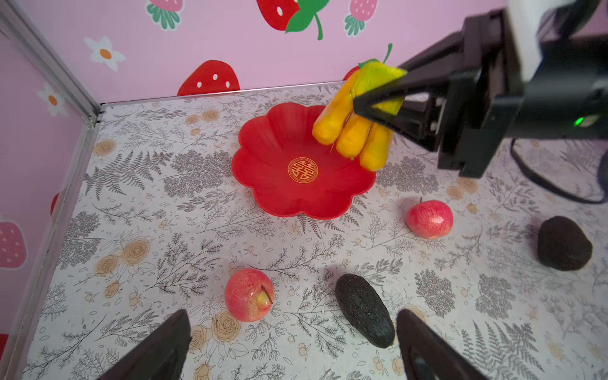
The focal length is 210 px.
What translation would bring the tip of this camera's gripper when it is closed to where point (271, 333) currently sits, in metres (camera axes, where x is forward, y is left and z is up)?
(0.196, 0.032, -0.121)

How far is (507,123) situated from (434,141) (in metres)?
0.053

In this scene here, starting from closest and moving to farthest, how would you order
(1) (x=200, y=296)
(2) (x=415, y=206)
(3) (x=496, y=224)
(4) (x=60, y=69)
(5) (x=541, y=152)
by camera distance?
(1) (x=200, y=296), (2) (x=415, y=206), (3) (x=496, y=224), (4) (x=60, y=69), (5) (x=541, y=152)

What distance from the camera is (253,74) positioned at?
21.44 inches

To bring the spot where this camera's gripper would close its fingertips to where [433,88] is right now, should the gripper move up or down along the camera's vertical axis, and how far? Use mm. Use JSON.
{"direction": "up", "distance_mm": 120}

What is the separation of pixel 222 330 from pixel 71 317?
0.207 meters

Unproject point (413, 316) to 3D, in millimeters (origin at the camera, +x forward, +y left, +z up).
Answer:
(85, -47, -44)

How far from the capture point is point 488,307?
0.316m

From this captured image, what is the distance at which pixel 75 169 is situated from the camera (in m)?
0.438

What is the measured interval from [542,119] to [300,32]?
1.640 feet

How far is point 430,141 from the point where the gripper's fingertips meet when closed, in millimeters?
168

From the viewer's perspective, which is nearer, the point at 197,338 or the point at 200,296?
the point at 197,338

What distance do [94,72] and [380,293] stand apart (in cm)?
70.2

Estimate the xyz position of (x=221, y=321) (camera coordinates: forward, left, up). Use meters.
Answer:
(0.294, 0.103, -0.159)

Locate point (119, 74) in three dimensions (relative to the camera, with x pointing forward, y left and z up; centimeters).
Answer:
(47.7, 39.6, 26.1)

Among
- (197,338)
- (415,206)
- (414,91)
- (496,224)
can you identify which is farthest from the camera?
(496,224)

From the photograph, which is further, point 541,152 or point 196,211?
point 541,152

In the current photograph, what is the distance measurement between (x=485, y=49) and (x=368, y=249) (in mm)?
275

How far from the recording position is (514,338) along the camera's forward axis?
0.979 feet

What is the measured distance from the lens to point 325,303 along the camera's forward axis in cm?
31.0

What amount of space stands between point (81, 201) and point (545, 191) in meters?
0.876

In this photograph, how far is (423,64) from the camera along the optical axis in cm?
16.2

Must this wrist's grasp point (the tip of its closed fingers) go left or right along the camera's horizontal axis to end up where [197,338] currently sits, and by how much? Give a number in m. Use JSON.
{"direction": "left", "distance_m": 0.130}

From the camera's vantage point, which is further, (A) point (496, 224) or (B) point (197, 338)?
(A) point (496, 224)

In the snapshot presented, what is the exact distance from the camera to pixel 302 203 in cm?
37.6

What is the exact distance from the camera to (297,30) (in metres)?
0.487

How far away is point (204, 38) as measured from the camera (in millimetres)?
462
